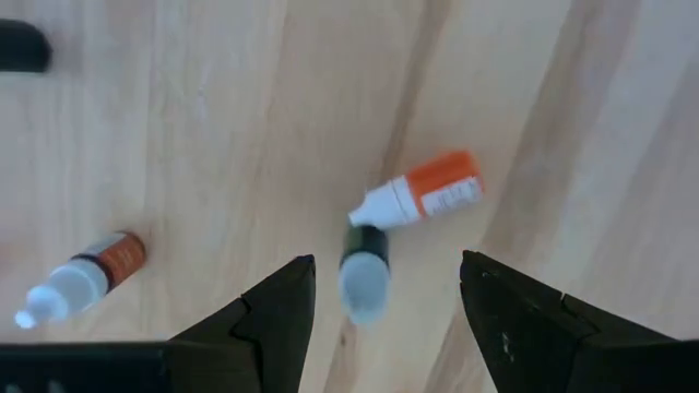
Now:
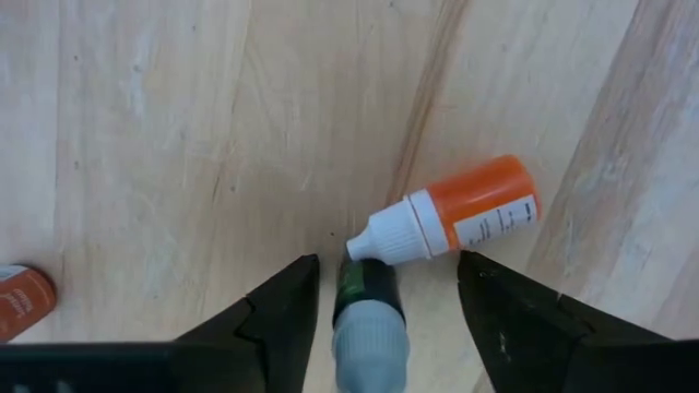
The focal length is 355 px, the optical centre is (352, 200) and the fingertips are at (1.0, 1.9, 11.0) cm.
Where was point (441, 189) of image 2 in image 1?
[414, 175]
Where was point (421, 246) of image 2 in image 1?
[400, 217]
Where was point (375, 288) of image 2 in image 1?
[370, 246]
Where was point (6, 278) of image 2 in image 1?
[113, 243]
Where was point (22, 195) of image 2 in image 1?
[123, 182]
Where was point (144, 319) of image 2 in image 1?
[207, 269]
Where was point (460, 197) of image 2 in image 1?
[426, 180]
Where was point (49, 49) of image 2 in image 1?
[143, 82]
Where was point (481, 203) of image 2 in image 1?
[440, 184]
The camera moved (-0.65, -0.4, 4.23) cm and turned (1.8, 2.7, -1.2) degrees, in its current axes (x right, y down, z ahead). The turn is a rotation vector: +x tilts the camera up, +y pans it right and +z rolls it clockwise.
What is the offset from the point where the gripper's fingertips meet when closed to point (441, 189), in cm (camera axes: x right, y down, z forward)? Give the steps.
Match in image 1: (414, 175)
Lens distortion: small
Without the rotation = (414, 175) rotated by (-1.8, -2.7, 1.2) degrees = (397, 187)
Disparity in x = 397 - 441 = -44 px
Pixels from centre = 397 - 352 = 45 px
Depth = (focal length * move right - pixels from centre * move ahead) / disparity = (355 * (-0.65) - 45 * 4.23) / (-44) = (-230.75 - 190.35) / (-44) = -421.1 / (-44) = 9.6 cm
Right of the camera = (x - centre x) * depth / focal length = (441 - 352) * 9.6 / 355 = 2.4 cm
Down from the camera = (y - centre y) * depth / focal length = (189 - 200) * 9.6 / 355 = -0.3 cm
Offset = (right, down, depth) - fingertips = (2.4, -0.3, 9.6) - (1.0, 1.9, 11.0) = (1.4, -2.2, -1.4) cm
If I closed now, would that point be between the fingertips? no
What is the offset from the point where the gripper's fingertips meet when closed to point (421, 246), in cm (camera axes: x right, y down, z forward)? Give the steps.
Match in image 1: (400, 217)
Lens distortion: small
Without the rotation = (400, 217) rotated by (-1.8, -2.7, 1.2) degrees = (383, 229)
Disparity in x = 383 - 421 = -38 px
Pixels from centre = 383 - 352 = 31 px
Depth = (focal length * move right - pixels from centre * move ahead) / disparity = (355 * (-0.65) - 31 * 4.23) / (-38) = (-230.75 - 131.13) / (-38) = -361.88 / (-38) = 9.5 cm
Right of the camera = (x - centre x) * depth / focal length = (421 - 352) * 9.5 / 355 = 1.8 cm
Down from the camera = (y - centre y) * depth / focal length = (246 - 200) * 9.5 / 355 = 1.2 cm
Offset = (right, down, depth) - fingertips = (1.8, 1.2, 9.5) - (1.0, 1.9, 11.0) = (0.8, -0.7, -1.5) cm
If I closed now, would that point be between the fingertips? maybe
